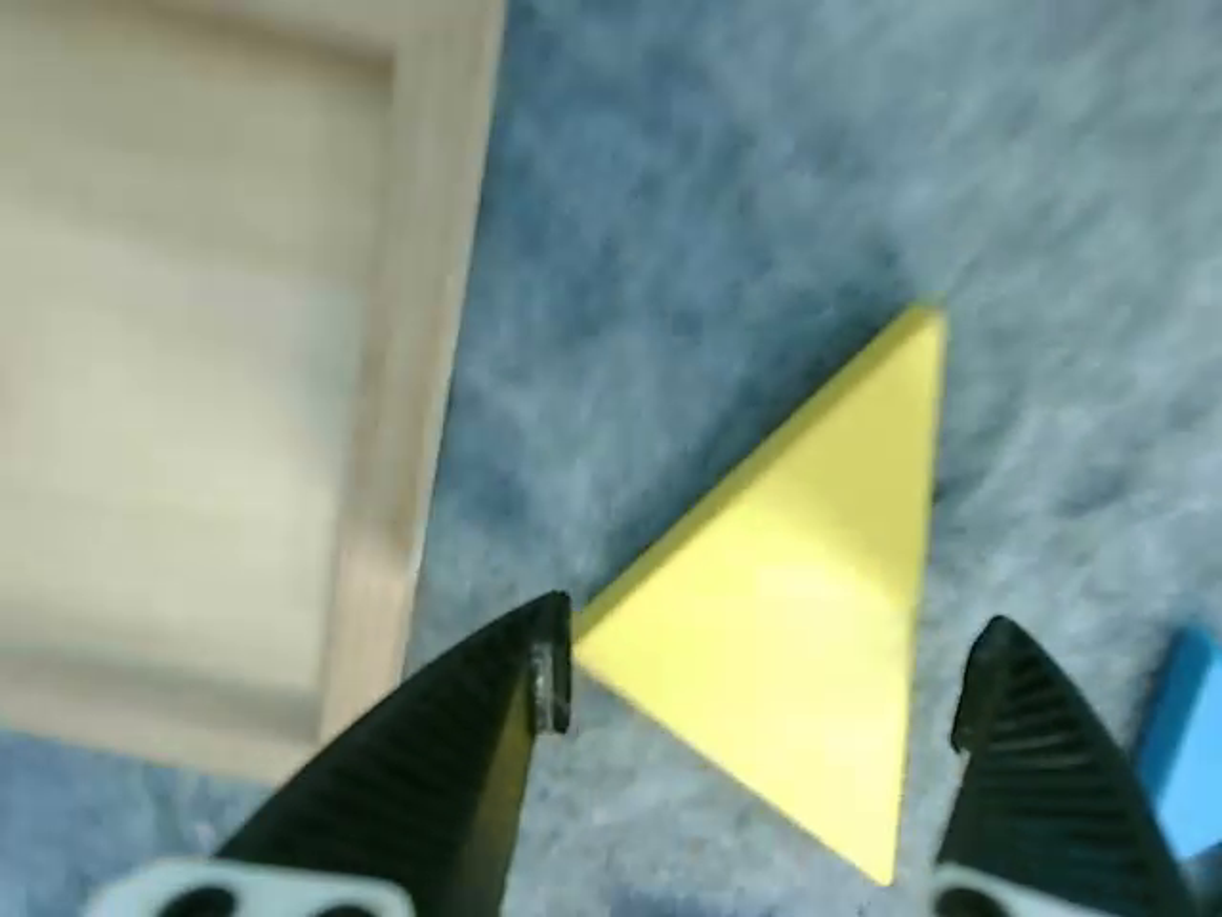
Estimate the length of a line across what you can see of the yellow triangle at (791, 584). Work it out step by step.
True span: about 4.0 cm
Edge pixels: (629, 569), (918, 597)
Apparent span = sqrt((918 - 629)^2 + (597 - 569)^2) = 290 px
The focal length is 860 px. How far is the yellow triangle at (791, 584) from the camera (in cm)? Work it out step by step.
Depth = focal length * true span / apparent span = 860 * 4.0 / 290 = 11.9 cm
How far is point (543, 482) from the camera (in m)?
0.122
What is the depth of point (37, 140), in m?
0.103
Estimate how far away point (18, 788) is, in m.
0.151
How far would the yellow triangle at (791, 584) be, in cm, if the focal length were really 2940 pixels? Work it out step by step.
Depth = focal length * true span / apparent span = 2940 * 4.0 / 290 = 40.6 cm
